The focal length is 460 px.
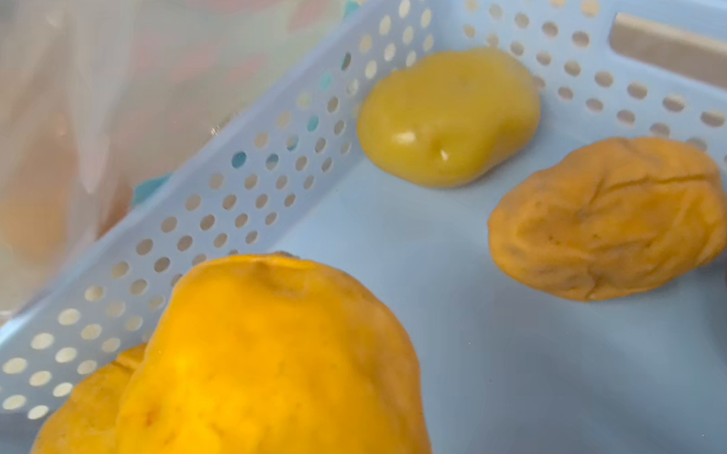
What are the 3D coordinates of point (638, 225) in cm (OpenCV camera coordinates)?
(9.8, 0.0, 19.1)

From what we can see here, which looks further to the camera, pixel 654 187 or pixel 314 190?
pixel 314 190

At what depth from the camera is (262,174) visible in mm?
232

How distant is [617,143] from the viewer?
0.207 metres

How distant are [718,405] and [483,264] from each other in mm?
94

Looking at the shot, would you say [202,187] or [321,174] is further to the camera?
[321,174]

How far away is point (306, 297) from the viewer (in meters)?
0.084

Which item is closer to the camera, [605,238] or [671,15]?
[605,238]

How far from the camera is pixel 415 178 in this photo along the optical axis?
243mm

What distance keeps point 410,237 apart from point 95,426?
0.170 meters

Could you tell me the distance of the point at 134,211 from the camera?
19.2cm

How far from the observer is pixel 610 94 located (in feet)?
0.812

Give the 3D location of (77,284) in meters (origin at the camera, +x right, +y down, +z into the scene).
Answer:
(-0.125, 0.023, 0.181)

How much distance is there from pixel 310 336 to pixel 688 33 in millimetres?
205

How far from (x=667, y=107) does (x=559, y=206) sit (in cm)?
8.3

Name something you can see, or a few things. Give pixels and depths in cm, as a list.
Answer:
- potato (273, 431): 7.0 cm

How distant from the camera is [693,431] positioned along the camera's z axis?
186mm

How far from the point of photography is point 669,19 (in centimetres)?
21.3
